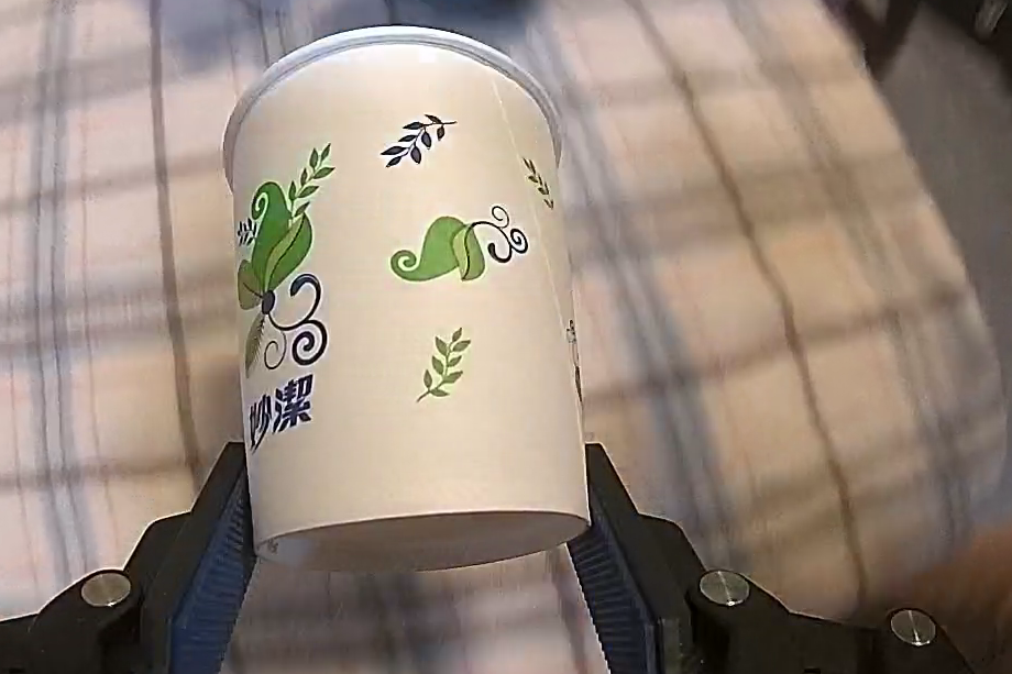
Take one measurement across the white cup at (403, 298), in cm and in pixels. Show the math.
Physical size ≈ 5.3 cm
Endpoints: (241, 310), (570, 286)
Size in the image = √((570 - 241)² + (310 - 286)²) = 330 px
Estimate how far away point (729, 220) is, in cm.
20.5
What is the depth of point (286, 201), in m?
0.106
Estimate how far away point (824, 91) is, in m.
0.222
